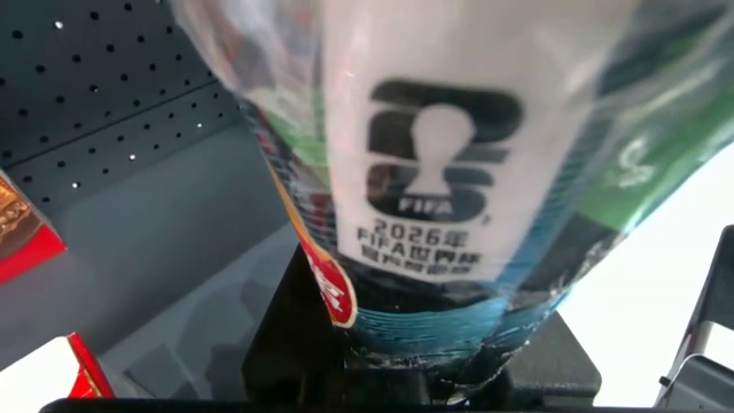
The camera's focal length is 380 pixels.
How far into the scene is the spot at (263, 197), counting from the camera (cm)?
34.9 centimeters
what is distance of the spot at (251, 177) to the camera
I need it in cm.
36.5 centimeters
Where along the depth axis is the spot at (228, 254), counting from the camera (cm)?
30.2 centimeters
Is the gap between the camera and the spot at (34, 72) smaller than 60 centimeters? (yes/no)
yes
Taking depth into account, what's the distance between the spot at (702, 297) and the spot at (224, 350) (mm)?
525 millimeters
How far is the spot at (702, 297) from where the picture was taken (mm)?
436 millimeters
